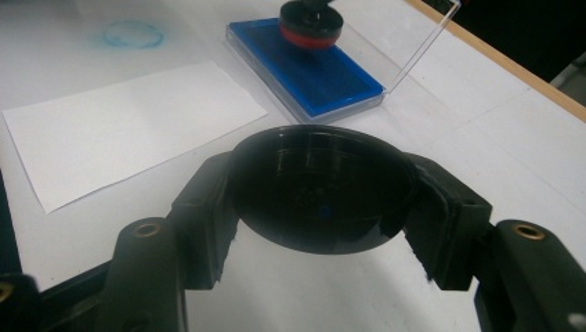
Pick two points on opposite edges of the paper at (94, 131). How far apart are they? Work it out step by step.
Actual size: about 14.7 cm
Opposite edges: (24, 162), (225, 74)
Apparent size = sqrt((225 - 24)^2 + (162 - 74)^2) = 219 px
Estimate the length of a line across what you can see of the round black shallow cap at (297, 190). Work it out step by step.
Actual size: about 5.5 cm
Opposite edges: (232, 190), (416, 190)
Apparent size = 416 - 232 = 184 px
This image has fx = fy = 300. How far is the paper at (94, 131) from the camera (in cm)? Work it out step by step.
Depth = focal length * actual size / apparent size = 300 * 14.7 / 219 = 20.1 cm
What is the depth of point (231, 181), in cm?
8.8
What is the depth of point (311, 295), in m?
0.16
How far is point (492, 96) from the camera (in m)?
0.33
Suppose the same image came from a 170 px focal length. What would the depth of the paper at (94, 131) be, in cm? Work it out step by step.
Depth = focal length * actual size / apparent size = 170 * 14.7 / 219 = 11.4 cm
